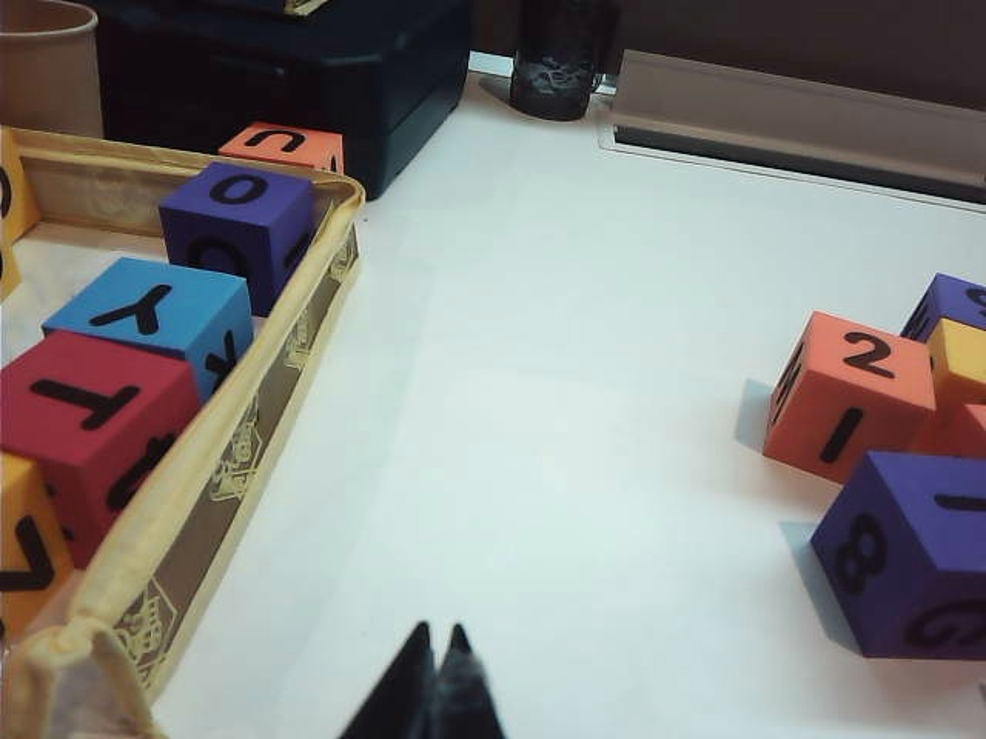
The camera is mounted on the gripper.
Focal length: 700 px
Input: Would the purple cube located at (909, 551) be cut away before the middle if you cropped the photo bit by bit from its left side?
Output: no
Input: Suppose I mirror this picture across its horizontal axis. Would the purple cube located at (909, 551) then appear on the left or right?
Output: right
